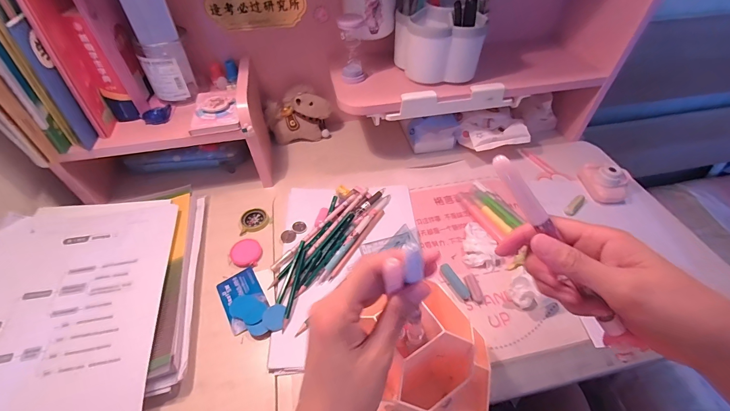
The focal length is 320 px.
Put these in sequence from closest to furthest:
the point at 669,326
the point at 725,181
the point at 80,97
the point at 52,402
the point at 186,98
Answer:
the point at 669,326 → the point at 52,402 → the point at 80,97 → the point at 186,98 → the point at 725,181

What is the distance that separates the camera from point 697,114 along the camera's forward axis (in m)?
1.049

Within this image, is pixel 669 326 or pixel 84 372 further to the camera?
pixel 84 372

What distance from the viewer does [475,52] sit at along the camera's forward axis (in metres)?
0.520

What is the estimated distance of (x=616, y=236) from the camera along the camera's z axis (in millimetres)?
213

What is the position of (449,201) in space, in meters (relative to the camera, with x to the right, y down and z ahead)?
(0.148, -0.007, 0.562)

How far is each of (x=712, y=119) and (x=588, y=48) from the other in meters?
0.819

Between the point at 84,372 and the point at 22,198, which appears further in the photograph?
the point at 22,198

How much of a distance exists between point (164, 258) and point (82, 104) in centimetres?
24.9

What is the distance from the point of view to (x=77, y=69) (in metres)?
0.437

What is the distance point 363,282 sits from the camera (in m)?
0.203

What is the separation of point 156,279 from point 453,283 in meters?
0.393

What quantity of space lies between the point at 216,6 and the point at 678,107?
1.401 m

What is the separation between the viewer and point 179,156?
1.943 feet

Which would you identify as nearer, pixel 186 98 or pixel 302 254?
pixel 302 254

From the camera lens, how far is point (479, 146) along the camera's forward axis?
0.600m

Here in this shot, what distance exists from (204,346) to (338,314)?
303 millimetres

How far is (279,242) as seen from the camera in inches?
20.03

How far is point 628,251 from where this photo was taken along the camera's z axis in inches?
8.15

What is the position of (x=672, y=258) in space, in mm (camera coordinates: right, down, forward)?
(496, 85, 515)

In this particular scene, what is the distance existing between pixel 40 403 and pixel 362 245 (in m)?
0.393

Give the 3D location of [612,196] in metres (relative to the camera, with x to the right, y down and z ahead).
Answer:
(0.427, -0.016, 0.551)

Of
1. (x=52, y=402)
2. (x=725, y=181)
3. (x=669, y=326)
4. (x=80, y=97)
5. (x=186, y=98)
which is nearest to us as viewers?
(x=669, y=326)
